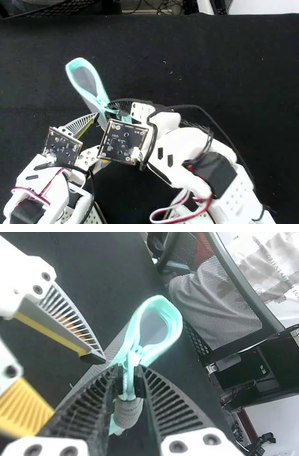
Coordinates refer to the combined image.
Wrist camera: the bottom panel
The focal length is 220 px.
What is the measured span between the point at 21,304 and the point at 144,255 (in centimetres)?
48.2

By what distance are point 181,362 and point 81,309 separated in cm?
23.1

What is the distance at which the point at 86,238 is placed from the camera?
18.06 inches

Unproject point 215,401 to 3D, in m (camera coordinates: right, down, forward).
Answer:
(0.146, 0.127, 0.480)

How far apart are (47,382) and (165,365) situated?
0.220 metres

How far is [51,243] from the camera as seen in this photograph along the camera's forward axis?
1.313 ft

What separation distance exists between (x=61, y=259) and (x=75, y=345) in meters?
0.314

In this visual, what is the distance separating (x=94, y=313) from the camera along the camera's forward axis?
391mm

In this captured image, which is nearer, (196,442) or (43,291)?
(196,442)

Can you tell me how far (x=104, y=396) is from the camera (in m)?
0.099

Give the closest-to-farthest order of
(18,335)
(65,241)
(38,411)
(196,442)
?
(196,442)
(38,411)
(18,335)
(65,241)

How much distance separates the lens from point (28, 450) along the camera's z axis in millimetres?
70

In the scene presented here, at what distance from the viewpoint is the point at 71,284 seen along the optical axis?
389 mm

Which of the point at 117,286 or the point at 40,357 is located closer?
the point at 40,357

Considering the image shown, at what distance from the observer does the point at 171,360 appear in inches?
17.84

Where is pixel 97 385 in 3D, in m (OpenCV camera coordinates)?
(-0.026, 0.021, 0.107)

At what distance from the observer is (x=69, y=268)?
0.400 meters
